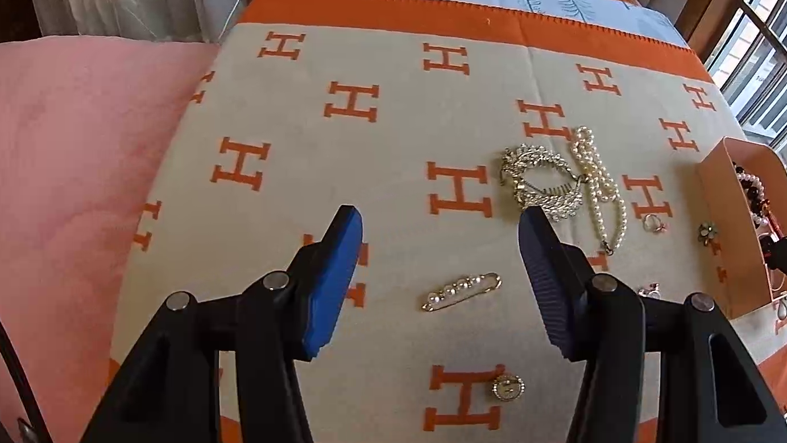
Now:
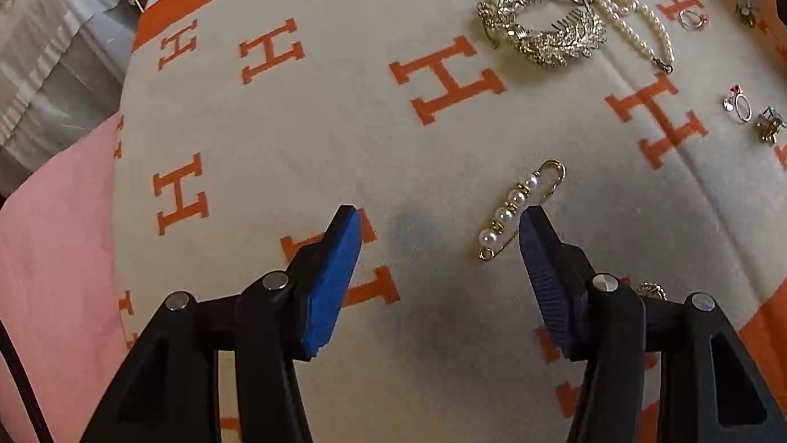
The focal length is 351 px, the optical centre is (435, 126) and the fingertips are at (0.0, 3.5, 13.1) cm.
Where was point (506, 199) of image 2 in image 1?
[456, 282]
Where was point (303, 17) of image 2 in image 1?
[385, 89]
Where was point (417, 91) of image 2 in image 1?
[437, 189]
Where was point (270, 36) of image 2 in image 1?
[357, 91]
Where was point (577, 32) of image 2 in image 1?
[558, 201]
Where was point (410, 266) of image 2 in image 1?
[379, 291]
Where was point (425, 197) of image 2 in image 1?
[407, 256]
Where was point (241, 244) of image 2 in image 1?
[272, 228]
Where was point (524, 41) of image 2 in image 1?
[519, 192]
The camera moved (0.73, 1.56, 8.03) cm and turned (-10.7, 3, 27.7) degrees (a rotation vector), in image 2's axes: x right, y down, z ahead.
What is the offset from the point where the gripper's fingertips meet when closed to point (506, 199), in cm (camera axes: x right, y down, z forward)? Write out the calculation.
In image 1: (456, 282)
Lens distortion: too large to triangulate
Depth ≈ 14.6 cm
Right of the camera ≈ 3.1 cm
Down from the camera ≈ 3.1 cm
Offset = (right, down, depth) - fingertips = (3.1, 3.1, 14.6) - (0.0, 3.5, 13.1) = (3.1, -0.4, 1.5) cm
Would the fingertips close on that exact spot? no
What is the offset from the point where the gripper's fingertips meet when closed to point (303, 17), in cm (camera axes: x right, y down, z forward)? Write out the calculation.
In image 1: (385, 89)
Lens distortion: too large to triangulate
Depth ≈ 22.1 cm
Right of the camera ≈ -9.1 cm
Down from the camera ≈ -7.5 cm
Offset = (right, down, depth) - fingertips = (-9.1, -7.5, 22.1) - (0.0, 3.5, 13.1) = (-9.1, -11.0, 9.0) cm
Would the fingertips close on that exact spot? no
